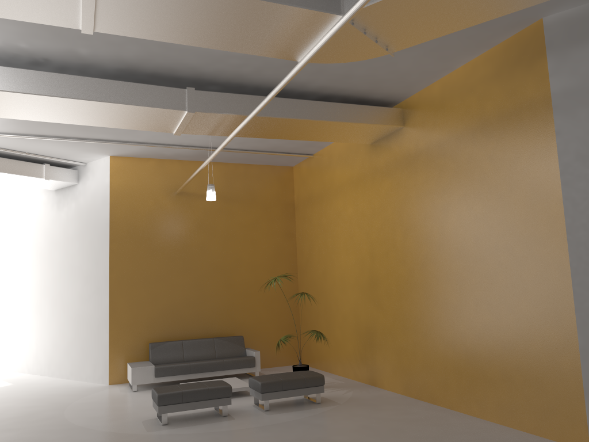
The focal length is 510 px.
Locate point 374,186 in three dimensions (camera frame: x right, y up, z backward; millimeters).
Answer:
(1359, 580, -8641)

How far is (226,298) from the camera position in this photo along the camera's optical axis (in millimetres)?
10883

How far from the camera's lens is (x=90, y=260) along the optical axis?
1047 centimetres

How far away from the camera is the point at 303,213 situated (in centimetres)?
1135

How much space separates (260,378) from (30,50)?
5166mm

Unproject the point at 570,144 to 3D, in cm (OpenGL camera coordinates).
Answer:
(286, 80, -528)

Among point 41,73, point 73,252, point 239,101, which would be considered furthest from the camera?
point 73,252

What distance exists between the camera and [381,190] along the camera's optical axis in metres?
8.44

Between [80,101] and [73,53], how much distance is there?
0.55 m

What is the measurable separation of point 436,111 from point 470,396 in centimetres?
383

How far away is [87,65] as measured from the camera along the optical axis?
20.4ft

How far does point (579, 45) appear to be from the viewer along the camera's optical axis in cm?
531

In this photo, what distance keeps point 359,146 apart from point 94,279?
19.4 feet

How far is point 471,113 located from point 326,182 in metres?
4.13

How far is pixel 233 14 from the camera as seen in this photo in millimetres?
4481

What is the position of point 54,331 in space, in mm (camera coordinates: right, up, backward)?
(-5206, -2393, -11084)

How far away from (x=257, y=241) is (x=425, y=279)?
15.9 feet

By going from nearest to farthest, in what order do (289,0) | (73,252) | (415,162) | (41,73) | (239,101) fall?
(289,0) < (41,73) < (239,101) < (415,162) < (73,252)

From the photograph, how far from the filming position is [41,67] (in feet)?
20.5

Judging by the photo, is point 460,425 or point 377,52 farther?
point 460,425

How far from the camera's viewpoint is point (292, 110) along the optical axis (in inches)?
282

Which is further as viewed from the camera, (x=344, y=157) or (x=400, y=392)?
(x=344, y=157)

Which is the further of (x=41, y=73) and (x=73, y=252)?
(x=73, y=252)
